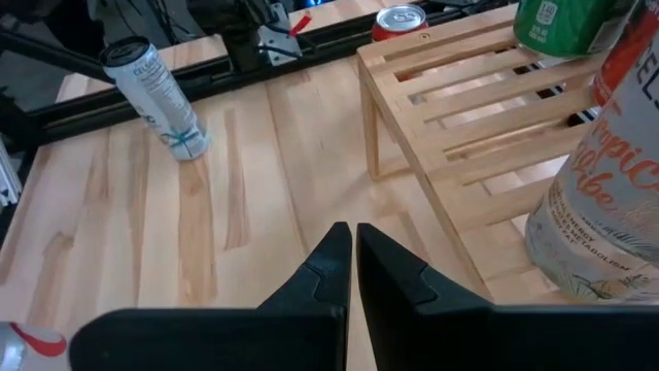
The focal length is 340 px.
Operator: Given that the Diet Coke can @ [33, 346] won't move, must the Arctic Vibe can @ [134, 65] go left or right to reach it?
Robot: left
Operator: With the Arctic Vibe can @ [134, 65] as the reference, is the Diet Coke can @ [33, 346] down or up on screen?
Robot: down
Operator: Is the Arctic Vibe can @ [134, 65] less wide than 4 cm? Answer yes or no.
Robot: no
